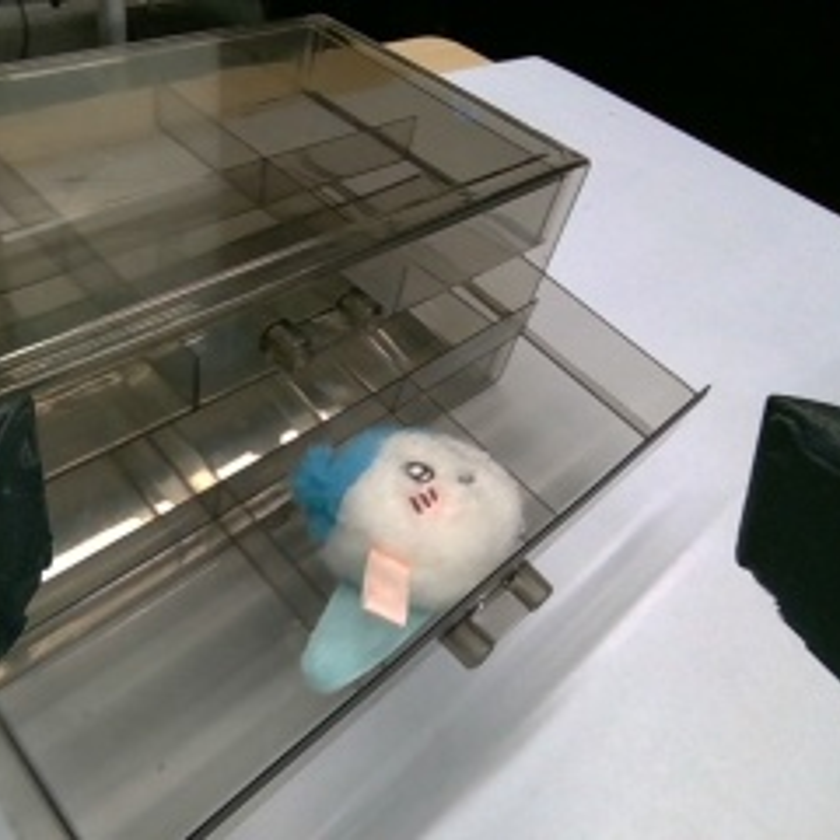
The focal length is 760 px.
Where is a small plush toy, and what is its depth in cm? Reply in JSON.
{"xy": [407, 498], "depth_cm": 18.3}
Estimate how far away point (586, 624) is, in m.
0.25
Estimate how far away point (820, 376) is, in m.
0.36
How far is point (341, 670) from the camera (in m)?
0.17
